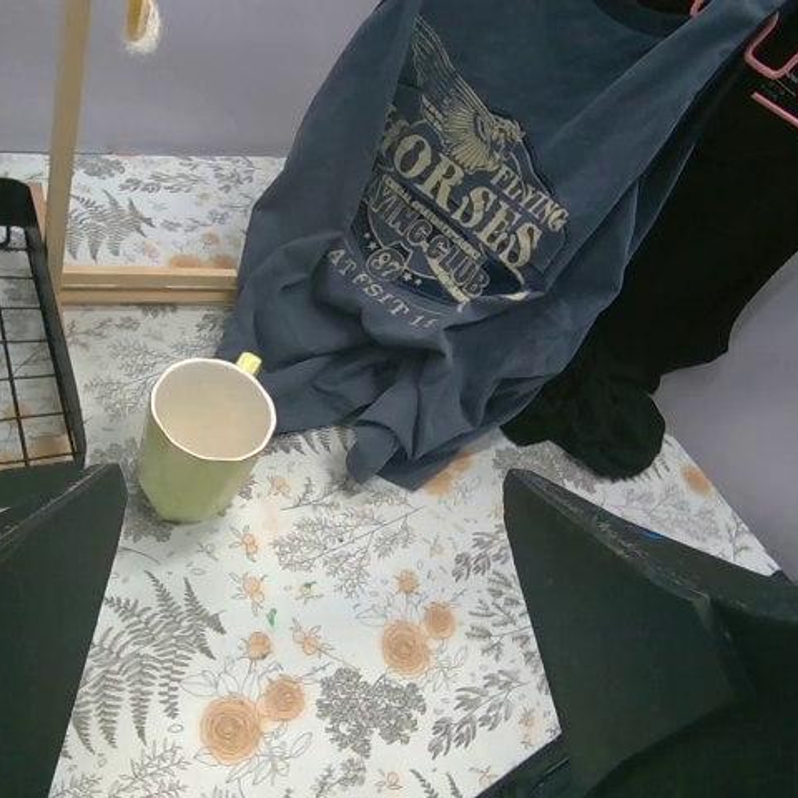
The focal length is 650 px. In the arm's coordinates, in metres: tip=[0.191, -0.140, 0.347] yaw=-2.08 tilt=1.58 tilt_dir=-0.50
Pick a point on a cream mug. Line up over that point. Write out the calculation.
Cream mug: pixel (210, 416)
Spot straight below the gripper: (104, 771)
Error right in the image ~ 0.016 m
Error up in the image ~ 0.208 m
Image right, in the arm's axes = (cos(yaw), sin(yaw)) = (cos(-2.08), sin(-2.08)) = (-0.487, -0.873)
Image up, in the arm's axes = (-sin(yaw), cos(yaw)) = (0.873, -0.487)
Move = error right * image right + error up * image up = 0.016 * (-0.487, -0.873) + 0.208 * (0.873, -0.487) = (0.174, -0.115) m
Goal = tip + move = (0.191, -0.140) + (0.174, -0.115) = (0.365, -0.255) m
Length of the move = sqrt(0.174**2 + (-0.115)**2) = 0.209 m
Lined up already (within 0.02 m)? 0.209 >= 0.02, so no
